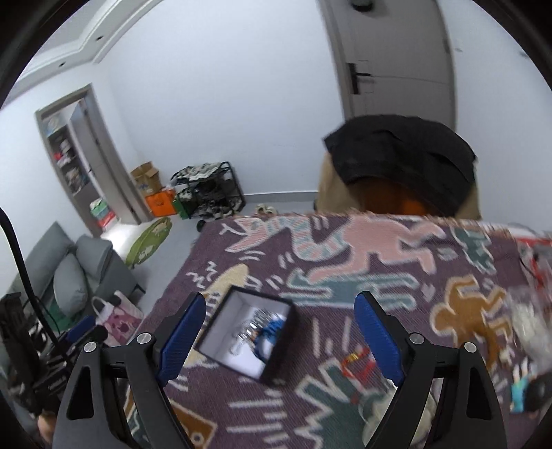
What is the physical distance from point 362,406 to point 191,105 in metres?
2.070

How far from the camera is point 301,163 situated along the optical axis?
166.4 cm

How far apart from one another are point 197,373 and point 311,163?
5.400 feet

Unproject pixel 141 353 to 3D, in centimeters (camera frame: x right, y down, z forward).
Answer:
(-5.2, 4.4, 5.9)

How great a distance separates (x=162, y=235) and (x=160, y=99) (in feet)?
4.683

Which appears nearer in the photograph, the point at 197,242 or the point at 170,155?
the point at 197,242

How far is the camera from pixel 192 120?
1583 millimetres

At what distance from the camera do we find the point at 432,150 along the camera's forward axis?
1.441ft

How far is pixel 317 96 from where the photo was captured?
124.3 cm

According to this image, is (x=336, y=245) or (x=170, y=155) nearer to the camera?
(x=336, y=245)

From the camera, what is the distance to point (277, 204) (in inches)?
77.53

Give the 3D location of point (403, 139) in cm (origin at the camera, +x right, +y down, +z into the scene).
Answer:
(35.1, -27.8, 47.8)

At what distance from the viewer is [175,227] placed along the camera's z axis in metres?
2.116

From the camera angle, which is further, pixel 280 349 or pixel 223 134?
pixel 223 134

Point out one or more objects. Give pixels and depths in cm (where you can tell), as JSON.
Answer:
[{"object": "grey sofa", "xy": [69, 269]}, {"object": "box", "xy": [279, 349], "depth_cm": 24.4}]

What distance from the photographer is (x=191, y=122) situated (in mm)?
1596

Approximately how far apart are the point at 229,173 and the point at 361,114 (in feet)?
4.055

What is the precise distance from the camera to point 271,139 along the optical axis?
5.154 ft
